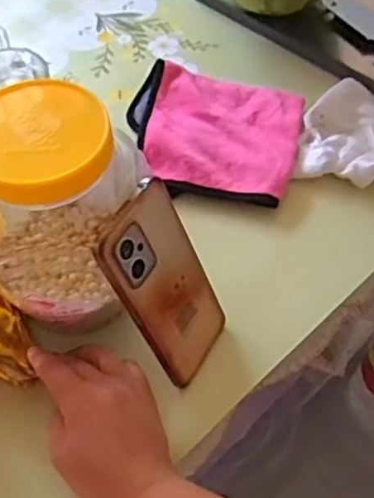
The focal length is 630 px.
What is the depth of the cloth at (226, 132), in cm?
64.2
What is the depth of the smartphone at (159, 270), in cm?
46.5
